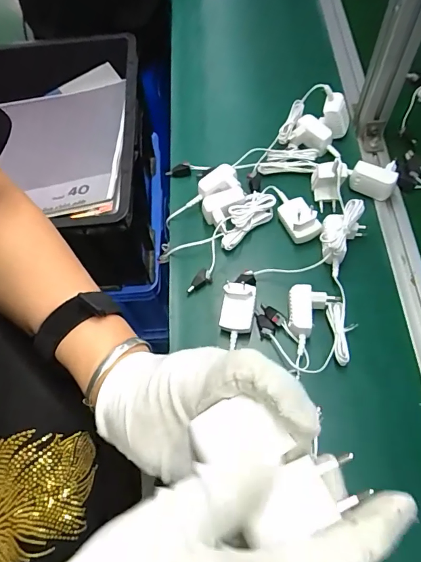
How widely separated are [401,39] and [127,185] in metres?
0.41

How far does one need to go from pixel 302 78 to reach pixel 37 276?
35.81 inches

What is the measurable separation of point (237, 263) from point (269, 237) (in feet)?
0.20

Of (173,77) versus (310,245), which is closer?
(310,245)

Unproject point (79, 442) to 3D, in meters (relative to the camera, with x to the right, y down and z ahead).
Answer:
(-0.089, 0.110, 0.272)

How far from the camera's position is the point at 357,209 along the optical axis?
1.695 feet

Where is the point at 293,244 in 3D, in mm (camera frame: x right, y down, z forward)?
(115, -50, 555)

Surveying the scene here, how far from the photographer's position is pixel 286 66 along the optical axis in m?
0.98

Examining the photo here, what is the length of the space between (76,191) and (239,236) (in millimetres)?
256

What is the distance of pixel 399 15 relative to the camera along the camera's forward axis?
50.4 centimetres

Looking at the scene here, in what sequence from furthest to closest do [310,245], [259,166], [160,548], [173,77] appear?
1. [173,77]
2. [259,166]
3. [310,245]
4. [160,548]

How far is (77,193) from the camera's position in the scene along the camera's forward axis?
59.8 centimetres

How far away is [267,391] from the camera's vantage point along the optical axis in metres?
0.18

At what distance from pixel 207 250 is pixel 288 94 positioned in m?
0.67

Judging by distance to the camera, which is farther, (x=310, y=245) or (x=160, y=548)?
(x=310, y=245)

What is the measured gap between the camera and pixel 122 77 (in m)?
0.78

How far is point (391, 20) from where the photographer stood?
0.52 meters

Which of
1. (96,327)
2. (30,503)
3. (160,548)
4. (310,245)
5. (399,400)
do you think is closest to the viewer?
(160,548)

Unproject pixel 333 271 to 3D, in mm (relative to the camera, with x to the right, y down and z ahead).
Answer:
(158, -12, 514)

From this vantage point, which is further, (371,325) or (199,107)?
(199,107)

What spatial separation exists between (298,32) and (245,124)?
1.022 ft

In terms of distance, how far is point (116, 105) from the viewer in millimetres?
810

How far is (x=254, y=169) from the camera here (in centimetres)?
60.4
